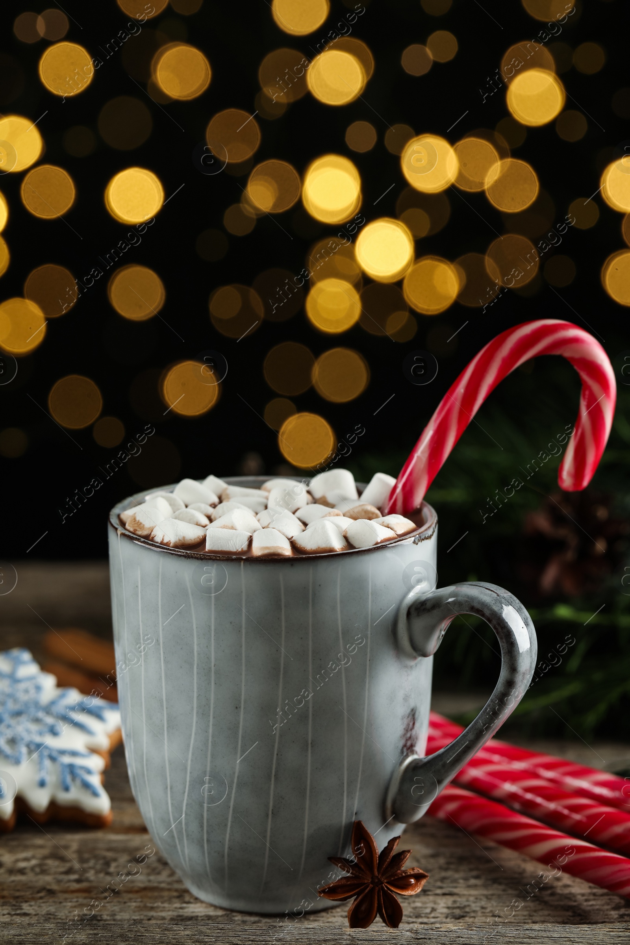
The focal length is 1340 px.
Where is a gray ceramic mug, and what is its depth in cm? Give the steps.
Pixel: (290, 704)
Edges: (135, 795), (494, 587)
Size in pixels = √((494 − 135)² + (795 − 587)²) = 415 px
Real size ≈ 11.0 cm
Depth = focal length × real size / size in pixels = 1340 × 11.0 / 415 = 35.5 cm
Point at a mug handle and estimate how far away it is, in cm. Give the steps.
Pixel: (501, 704)
Edges: (415, 819), (489, 585)
Size in pixels = √((489 − 415)² + (819 − 585)²) = 245 px
Real size ≈ 6.5 cm
Depth = focal length × real size / size in pixels = 1340 × 6.5 / 245 = 35.6 cm
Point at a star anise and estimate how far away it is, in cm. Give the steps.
Pixel: (374, 880)
Edges: (360, 820), (371, 923)
Size in pixels = √((371 − 360)² + (923 − 820)²) = 104 px
Real size ≈ 2.8 cm
Depth = focal length × real size / size in pixels = 1340 × 2.8 / 104 = 36.1 cm
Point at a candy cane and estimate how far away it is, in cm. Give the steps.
Pixel: (489, 379)
Edges: (384, 511), (608, 360)
Size in pixels = √((608 − 384)² + (511 − 360)²) = 270 px
Real size ≈ 7.9 cm
Depth = focal length × real size / size in pixels = 1340 × 7.9 / 270 = 39.2 cm
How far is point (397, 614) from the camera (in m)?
0.36
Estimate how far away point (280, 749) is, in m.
0.35
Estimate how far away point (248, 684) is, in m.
0.35
